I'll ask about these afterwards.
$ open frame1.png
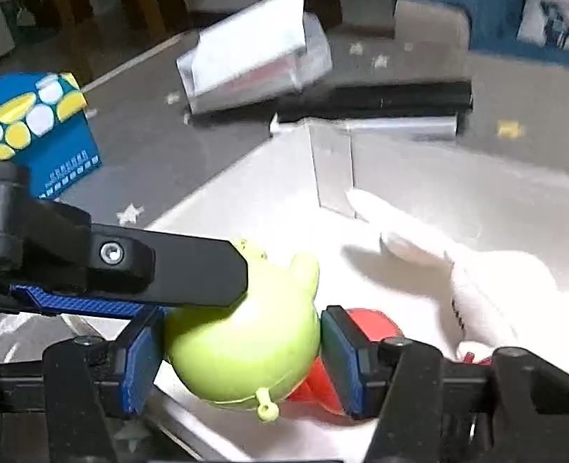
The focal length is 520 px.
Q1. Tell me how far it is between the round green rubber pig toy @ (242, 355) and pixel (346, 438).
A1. 0.125 meters

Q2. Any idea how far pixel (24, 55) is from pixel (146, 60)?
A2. 3.656 meters

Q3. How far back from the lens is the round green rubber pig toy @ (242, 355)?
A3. 0.128 meters

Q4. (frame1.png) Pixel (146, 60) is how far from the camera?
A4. 0.696 meters

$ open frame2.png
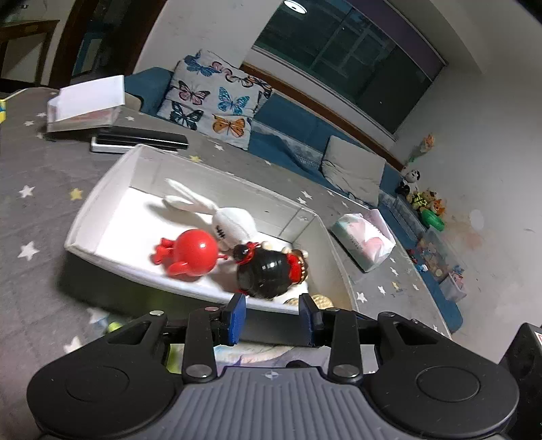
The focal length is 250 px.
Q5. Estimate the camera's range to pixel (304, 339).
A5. 0.260 meters

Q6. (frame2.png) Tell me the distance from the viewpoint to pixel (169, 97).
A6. 1.281 meters

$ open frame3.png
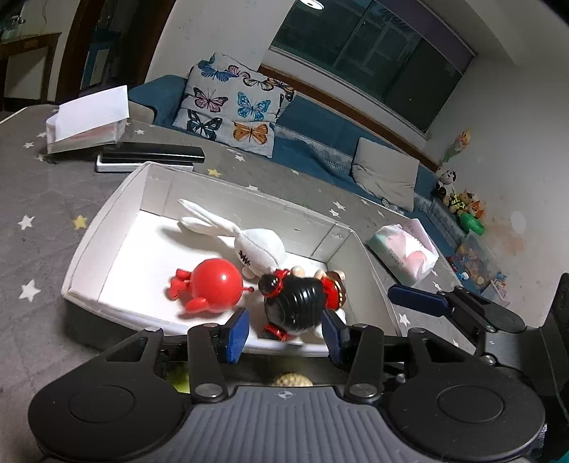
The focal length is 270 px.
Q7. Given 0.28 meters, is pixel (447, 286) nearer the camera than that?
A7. no

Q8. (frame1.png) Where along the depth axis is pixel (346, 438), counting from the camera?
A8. 0.228 meters

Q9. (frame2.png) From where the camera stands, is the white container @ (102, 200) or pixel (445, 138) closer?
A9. the white container @ (102, 200)

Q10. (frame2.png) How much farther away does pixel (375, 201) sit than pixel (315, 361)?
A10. 1.812 meters

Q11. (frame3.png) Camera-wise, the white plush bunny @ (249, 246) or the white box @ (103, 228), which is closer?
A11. the white box

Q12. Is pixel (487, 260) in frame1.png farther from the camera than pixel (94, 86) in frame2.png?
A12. no

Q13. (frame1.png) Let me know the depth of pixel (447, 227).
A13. 0.294 meters

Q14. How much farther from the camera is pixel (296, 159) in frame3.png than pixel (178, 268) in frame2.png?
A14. 1.412 meters

